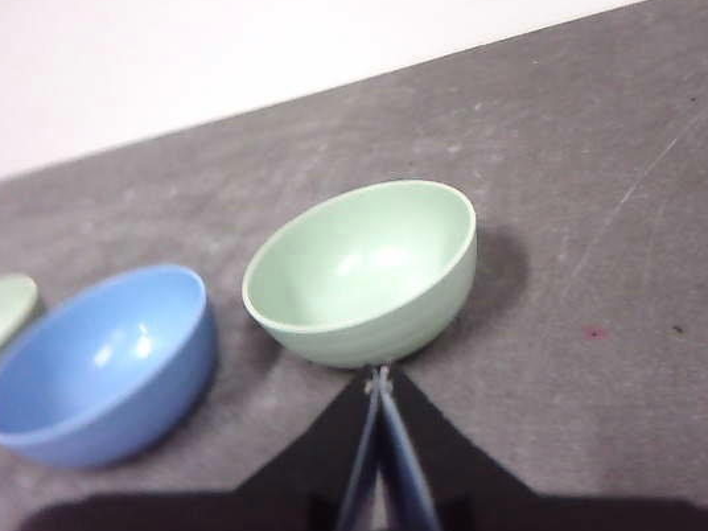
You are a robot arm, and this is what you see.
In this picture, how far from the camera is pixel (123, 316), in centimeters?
40.9 cm
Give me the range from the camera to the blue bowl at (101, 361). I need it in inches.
15.9 in
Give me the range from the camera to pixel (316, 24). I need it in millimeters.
747 mm
